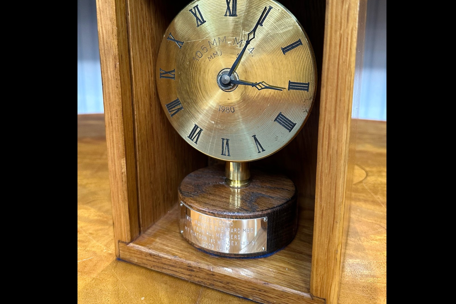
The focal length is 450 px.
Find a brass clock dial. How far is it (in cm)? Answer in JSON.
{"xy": [236, 74], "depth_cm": 30.0}
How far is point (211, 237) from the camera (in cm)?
30.7
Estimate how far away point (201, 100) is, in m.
0.316
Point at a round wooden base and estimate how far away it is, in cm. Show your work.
Location: (236, 209)
Opposite edges: (180, 208), (296, 217)
Size in the image = sqrt((296 - 180)^2 + (217 - 208)^2) = 116 px
True size ≈ 8.0 cm
Depth = focal length * true size / size in the image = 450 * 8.0 / 116 = 31.0 cm
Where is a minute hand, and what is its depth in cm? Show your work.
Location: (246, 44)
Opposite edges: (229, 76), (266, 7)
Size in the image = sqrt((266 - 229)^2 + (76 - 7)^2) = 78 px
True size ≈ 5.1 cm
Depth = focal length * true size / size in the image = 450 * 5.1 / 78 = 29.4 cm
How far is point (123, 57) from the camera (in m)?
0.303
